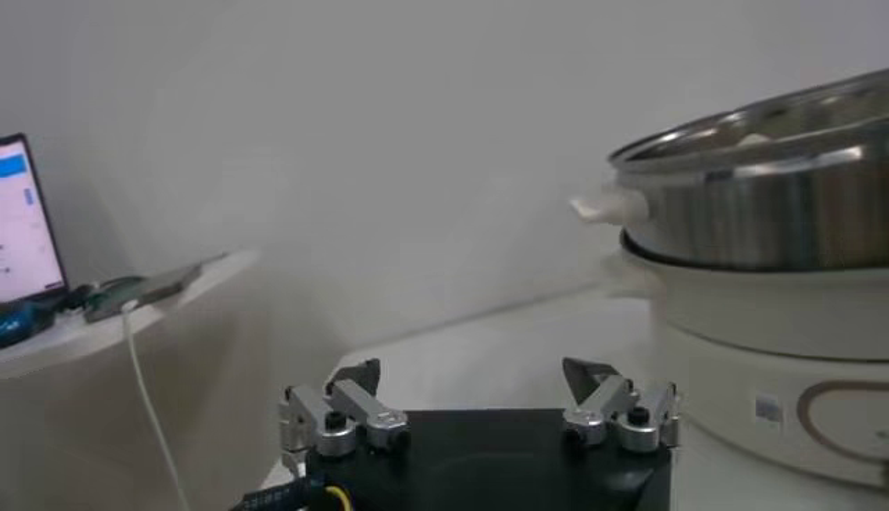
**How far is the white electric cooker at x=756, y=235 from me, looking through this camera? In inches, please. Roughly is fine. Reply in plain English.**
The white electric cooker at x=756, y=235 has a depth from the camera of 10 in.

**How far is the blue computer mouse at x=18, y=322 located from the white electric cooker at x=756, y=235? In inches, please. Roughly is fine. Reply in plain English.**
The real-world distance between the blue computer mouse at x=18, y=322 and the white electric cooker at x=756, y=235 is approximately 24 in.

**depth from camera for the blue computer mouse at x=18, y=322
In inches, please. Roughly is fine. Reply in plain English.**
The depth of the blue computer mouse at x=18, y=322 is 17 in.

